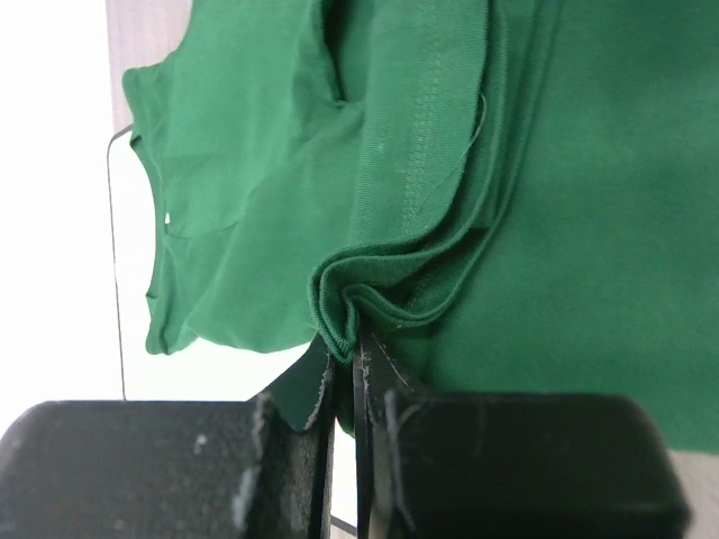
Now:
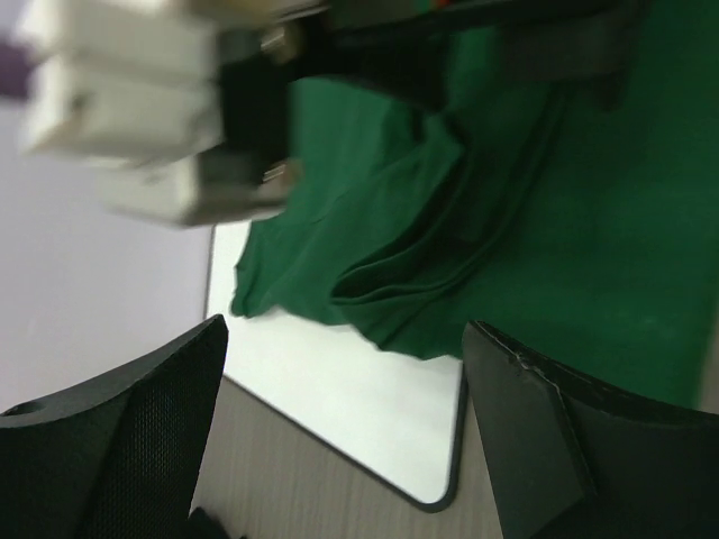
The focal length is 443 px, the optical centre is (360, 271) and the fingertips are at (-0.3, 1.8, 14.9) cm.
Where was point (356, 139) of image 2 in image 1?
[265, 113]
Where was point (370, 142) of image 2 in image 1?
[282, 112]
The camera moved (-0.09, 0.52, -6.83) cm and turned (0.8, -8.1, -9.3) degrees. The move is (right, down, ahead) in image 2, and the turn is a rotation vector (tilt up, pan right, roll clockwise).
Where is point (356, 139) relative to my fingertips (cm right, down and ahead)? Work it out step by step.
Match in image 1: (265, 113)
Lens distortion: small
Without the rotation = (265, 113) rotated by (-0.8, 8.1, 9.3) degrees = (355, 114)
Parallax in y = 114 - 139 = -25 px
Pixels from centre = 114 - 271 = -157 px
Depth = (focal length * move down - pixels from centre * move ahead) / parallax = (443 * 0.52 - (-157) * (-6.83)) / (-25) = (230.36 - 1072.31) / (-25) = -841.95 / (-25) = 33.7 cm
Right of the camera = (x - centre x) * depth / focal length = (356 - 360) * 33.7 / 443 = -0.3 cm
Down from the camera = (y - centre y) * depth / focal length = (139 - 271) * 33.7 / 443 = -10.0 cm
From the fingertips = (right, down, depth) - fingertips = (-0.3, -10.0, 33.7) - (-0.3, 1.8, 14.9) = (0.0, -11.8, 18.8) cm
Between the fingers? no
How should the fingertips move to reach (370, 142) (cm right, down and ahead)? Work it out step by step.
Match in image 1: (282, 112)
Lens distortion: small
Without the rotation = (282, 112) rotated by (-0.8, 8.1, 9.3) degrees = (371, 115)
Parallax in y = 115 - 142 = -27 px
Pixels from centre = 115 - 271 = -156 px
Depth = (focal length * move down - pixels from centre * move ahead) / parallax = (443 * 0.52 - (-156) * (-6.83)) / (-27) = (230.36 - 1065.48) / (-27) = -835.12 / (-27) = 30.9 cm
Right of the camera = (x - centre x) * depth / focal length = (370 - 360) * 30.9 / 443 = 0.7 cm
Down from the camera = (y - centre y) * depth / focal length = (142 - 271) * 30.9 / 443 = -9.0 cm
From the fingertips = (right, down, depth) - fingertips = (0.7, -9.0, 30.9) - (-0.3, 1.8, 14.9) = (1.0, -10.8, 16.0) cm
Between the fingers? no
